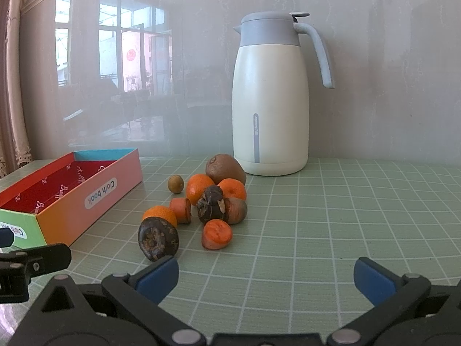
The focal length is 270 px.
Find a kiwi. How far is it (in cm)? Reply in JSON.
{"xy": [221, 167], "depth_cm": 34.4}
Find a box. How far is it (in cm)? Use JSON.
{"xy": [54, 205], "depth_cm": 22.7}
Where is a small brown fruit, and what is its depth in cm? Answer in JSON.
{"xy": [211, 203], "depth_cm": 28.0}
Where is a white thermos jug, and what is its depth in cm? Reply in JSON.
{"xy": [270, 80], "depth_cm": 37.4}
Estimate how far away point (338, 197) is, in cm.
36.1
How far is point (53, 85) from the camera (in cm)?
54.8
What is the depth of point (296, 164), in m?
0.432
